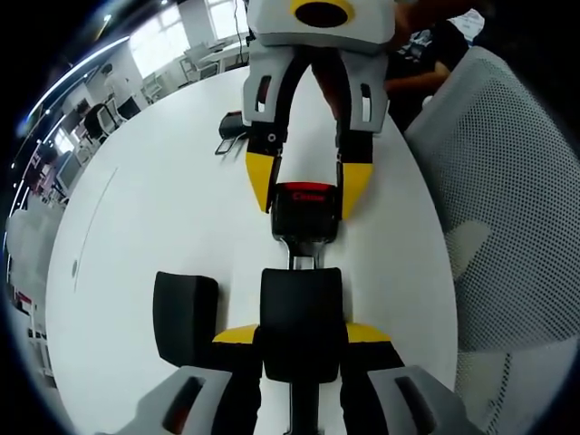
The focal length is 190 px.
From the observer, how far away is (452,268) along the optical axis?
0.447 feet

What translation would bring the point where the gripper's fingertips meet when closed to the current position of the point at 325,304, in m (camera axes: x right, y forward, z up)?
(0.011, -0.016, 0.019)

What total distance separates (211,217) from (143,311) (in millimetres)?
126

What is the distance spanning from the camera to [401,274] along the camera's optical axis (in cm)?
13.3

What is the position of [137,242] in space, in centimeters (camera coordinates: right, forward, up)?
(-19.5, 17.1, -1.4)

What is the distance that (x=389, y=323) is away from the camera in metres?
0.118

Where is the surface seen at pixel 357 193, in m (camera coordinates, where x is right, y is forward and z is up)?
(0.041, 0.132, 0.027)

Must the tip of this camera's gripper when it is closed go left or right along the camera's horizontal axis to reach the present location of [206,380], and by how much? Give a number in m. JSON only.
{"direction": "left", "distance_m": 0.038}

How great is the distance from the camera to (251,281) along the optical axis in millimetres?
143

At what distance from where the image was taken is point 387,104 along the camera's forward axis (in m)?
0.098

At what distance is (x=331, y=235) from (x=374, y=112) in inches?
3.61

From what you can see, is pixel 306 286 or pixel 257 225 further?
pixel 257 225

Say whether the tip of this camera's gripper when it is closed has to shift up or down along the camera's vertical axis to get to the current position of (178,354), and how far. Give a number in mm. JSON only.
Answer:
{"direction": "down", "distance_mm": 31}

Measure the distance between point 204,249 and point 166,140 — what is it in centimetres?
26.4

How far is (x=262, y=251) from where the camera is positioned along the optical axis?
0.153 m

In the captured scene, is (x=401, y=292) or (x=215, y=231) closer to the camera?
(x=401, y=292)

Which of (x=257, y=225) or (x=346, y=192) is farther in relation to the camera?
(x=257, y=225)

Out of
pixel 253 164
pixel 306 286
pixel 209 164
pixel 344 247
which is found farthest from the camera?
pixel 209 164

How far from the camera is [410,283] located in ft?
0.423

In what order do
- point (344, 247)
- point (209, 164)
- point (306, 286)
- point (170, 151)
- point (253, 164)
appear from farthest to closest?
point (170, 151)
point (209, 164)
point (344, 247)
point (253, 164)
point (306, 286)

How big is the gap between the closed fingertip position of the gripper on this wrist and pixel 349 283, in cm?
4.3

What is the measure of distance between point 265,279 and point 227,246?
64mm

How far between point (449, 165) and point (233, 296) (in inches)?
9.98

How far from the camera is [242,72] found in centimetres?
38.4

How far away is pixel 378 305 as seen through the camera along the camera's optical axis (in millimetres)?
125

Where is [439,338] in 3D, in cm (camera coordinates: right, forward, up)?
(11.2, 10.5, -8.6)
